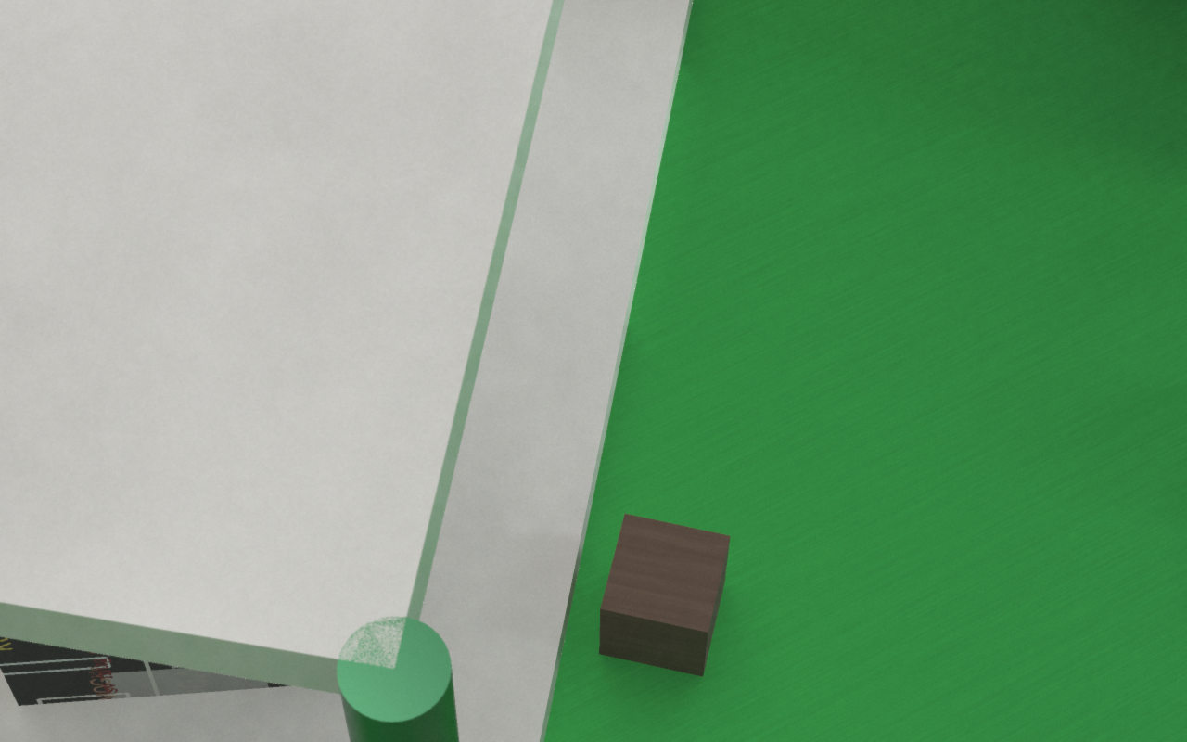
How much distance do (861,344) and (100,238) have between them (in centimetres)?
34.7

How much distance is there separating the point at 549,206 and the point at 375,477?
34.5 centimetres

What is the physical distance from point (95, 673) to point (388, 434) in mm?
268

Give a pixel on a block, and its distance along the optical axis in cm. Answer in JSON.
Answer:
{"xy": [663, 594], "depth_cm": 63.6}

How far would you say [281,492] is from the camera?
14.70 inches

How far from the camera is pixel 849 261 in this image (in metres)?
0.721

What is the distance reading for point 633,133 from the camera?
72.7 centimetres

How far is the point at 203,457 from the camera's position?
1.234ft

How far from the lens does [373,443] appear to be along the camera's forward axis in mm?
378

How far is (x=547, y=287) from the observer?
700 mm

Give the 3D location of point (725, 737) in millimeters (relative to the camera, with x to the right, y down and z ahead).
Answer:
(34, 94, 646)

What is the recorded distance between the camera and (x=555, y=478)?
26.35 inches

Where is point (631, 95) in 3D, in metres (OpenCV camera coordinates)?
(0.011, -0.081, 0.734)

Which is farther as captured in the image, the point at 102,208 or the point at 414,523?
the point at 102,208

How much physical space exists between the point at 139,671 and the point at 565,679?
110mm

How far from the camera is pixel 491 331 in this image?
0.692 m

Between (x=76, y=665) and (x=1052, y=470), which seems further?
(x=1052, y=470)

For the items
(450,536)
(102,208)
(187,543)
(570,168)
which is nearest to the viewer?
(187,543)
